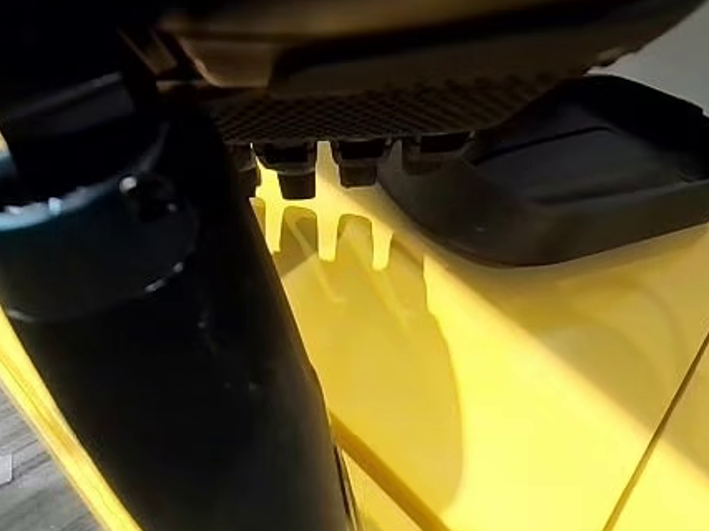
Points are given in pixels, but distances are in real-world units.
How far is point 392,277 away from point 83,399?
146 mm

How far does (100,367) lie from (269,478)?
0.094ft

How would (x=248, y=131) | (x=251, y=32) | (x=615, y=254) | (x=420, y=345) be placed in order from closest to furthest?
(x=251, y=32)
(x=248, y=131)
(x=420, y=345)
(x=615, y=254)

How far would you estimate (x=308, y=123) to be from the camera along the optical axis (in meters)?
0.07

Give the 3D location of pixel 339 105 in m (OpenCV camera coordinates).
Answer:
(-0.002, -0.020, 0.066)

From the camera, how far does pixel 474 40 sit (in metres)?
0.05

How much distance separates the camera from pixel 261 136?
0.07 metres

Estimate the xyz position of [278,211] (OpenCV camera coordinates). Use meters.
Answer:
(-0.031, -0.022, 0.204)

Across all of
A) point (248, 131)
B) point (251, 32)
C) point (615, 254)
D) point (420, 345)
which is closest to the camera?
point (251, 32)

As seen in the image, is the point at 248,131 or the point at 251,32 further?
the point at 248,131

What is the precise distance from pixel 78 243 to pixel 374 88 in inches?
1.43

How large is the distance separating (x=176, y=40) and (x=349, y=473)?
0.12m

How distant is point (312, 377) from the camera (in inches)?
2.90

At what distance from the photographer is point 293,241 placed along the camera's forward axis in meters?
0.20

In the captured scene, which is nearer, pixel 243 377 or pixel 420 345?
pixel 243 377

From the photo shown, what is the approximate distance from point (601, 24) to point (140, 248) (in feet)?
0.16

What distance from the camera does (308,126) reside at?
71 millimetres

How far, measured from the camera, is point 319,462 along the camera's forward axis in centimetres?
7.4

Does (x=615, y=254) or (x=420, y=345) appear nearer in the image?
(x=420, y=345)

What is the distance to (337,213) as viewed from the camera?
0.21m

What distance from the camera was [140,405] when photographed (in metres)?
0.06

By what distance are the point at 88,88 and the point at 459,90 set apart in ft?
0.14

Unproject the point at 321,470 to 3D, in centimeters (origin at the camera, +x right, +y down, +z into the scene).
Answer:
(-0.5, 3.2, 7.5)
